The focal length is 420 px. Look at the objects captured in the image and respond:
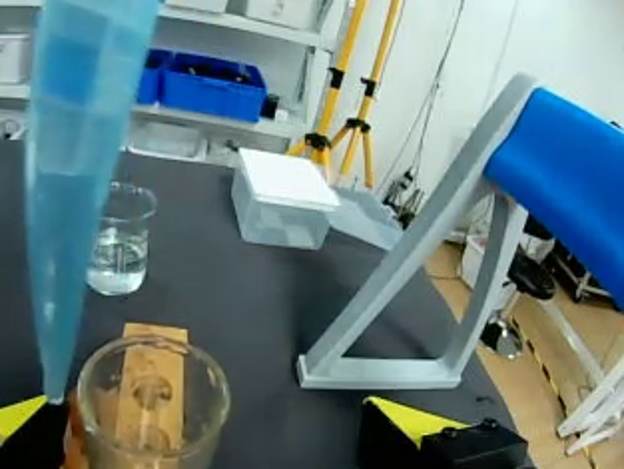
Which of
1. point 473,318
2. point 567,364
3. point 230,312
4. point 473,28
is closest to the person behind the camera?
point 473,318

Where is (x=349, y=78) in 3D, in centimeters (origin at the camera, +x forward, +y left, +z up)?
(222.9, -23.8, 85.4)

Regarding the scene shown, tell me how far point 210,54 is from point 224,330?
6.649ft

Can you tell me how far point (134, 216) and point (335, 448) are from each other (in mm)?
246

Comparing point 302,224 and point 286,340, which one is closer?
point 286,340

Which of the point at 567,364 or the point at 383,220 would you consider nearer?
the point at 383,220

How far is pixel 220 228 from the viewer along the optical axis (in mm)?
485

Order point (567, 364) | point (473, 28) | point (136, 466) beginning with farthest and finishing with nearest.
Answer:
point (473, 28) → point (567, 364) → point (136, 466)

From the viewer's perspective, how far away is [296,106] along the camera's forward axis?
6.832 ft

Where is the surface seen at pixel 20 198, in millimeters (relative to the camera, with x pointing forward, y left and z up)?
(407, 337, 47)

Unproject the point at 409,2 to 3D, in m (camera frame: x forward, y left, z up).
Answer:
(2.107, -0.622, 1.297)

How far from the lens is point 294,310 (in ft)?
1.314

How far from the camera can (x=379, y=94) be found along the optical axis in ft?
7.755

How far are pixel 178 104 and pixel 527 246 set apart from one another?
76.53 inches

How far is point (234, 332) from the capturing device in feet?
1.148

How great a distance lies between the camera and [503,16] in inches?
88.81

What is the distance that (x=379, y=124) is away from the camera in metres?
2.462

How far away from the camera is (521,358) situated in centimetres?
187.4

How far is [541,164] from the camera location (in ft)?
0.688

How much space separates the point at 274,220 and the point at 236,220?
6.7 centimetres

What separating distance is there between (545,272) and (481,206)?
39.47 inches

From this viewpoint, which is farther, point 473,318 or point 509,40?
point 509,40

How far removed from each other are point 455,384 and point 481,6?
101.27 inches
